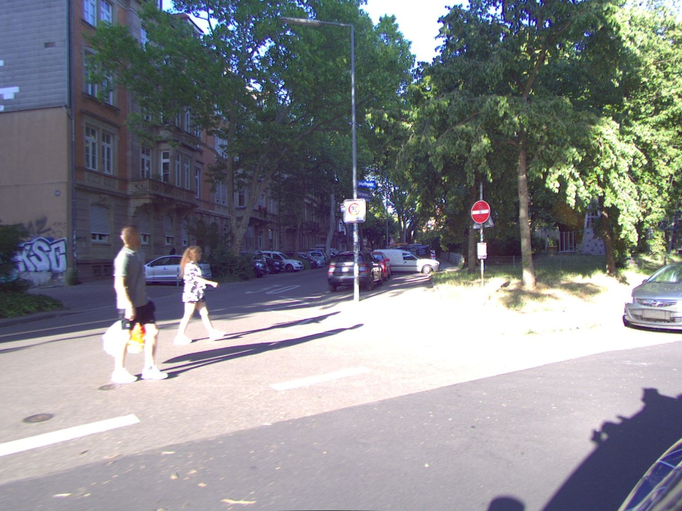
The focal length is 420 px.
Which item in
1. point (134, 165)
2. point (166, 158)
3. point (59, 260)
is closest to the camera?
point (59, 260)

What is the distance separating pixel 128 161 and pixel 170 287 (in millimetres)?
9778

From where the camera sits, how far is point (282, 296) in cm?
1480

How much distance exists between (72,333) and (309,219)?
56916 mm

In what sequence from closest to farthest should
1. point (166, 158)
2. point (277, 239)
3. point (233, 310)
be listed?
point (233, 310) → point (166, 158) → point (277, 239)

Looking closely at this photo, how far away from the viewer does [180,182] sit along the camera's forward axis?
2720 cm

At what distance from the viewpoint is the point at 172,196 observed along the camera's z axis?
84.7 ft

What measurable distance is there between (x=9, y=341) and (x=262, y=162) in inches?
738

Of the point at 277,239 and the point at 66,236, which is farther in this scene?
the point at 277,239

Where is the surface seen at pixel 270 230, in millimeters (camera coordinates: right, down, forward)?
(-8128, -2795, 48054)

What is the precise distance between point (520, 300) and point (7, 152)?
23.7m

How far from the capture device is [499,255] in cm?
2662

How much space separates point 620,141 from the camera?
1075 centimetres

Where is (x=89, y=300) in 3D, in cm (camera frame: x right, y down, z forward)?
(-811, 141, 1343)

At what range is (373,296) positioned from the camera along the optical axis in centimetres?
1334

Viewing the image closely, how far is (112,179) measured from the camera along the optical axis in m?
22.7

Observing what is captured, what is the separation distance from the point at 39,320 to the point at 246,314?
480cm

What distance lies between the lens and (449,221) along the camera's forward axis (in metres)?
21.5

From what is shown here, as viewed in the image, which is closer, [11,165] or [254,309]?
[254,309]

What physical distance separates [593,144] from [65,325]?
1416 cm

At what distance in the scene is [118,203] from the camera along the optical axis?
23.2 meters

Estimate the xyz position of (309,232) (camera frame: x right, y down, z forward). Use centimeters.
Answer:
(-482, -335, 6444)

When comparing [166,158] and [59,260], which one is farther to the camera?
[166,158]
